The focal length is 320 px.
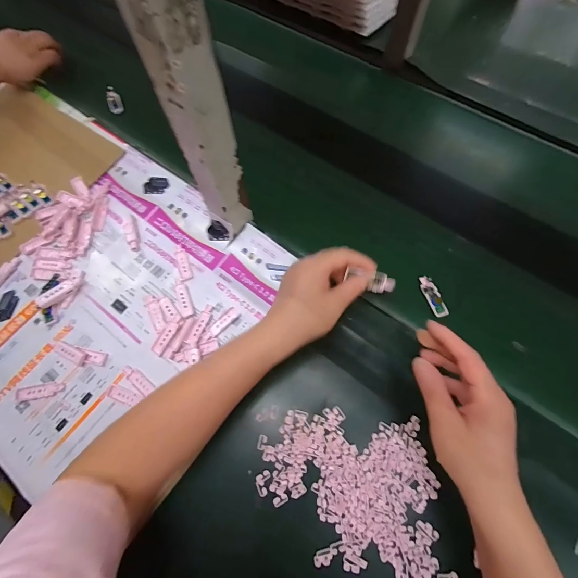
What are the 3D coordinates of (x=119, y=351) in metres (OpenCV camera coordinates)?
(-0.210, 0.078, 0.392)

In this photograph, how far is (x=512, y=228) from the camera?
47.8 centimetres

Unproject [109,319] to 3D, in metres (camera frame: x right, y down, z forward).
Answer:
(-0.232, 0.040, 0.409)

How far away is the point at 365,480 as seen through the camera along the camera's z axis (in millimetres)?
328

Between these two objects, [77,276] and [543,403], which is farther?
[77,276]

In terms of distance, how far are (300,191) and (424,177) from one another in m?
0.21

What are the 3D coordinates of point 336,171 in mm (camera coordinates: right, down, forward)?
(80, -197, 528)

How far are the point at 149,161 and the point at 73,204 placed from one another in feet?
0.42

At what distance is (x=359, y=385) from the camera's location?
367 millimetres

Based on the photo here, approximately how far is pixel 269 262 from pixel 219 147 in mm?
160

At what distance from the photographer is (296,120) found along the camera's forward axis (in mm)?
500

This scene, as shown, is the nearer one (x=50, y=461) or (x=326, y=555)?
(x=326, y=555)

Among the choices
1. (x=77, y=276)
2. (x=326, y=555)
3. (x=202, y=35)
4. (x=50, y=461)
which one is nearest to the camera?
(x=202, y=35)

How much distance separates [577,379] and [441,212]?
29.7 centimetres

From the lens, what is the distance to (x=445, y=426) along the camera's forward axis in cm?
25.2

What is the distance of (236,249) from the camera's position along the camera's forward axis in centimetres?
42.9

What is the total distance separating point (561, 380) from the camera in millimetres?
385

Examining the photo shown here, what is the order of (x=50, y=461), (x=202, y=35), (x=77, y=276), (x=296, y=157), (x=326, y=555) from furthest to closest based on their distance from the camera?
1. (x=296, y=157)
2. (x=77, y=276)
3. (x=50, y=461)
4. (x=326, y=555)
5. (x=202, y=35)

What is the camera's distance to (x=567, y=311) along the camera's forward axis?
39.7cm

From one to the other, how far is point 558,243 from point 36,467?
722mm

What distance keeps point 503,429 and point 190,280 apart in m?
0.37

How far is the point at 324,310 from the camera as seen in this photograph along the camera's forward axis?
0.993 ft
